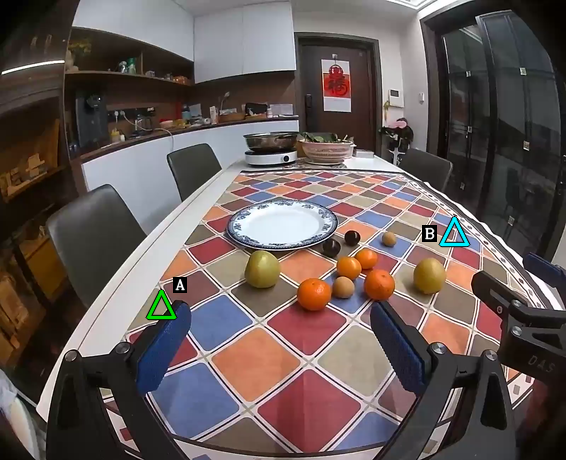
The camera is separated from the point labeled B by three hundred eighty-nine millimetres.
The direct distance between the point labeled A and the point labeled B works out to five hundred ninety-five millimetres.
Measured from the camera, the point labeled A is two hundred sixty-two millimetres away.
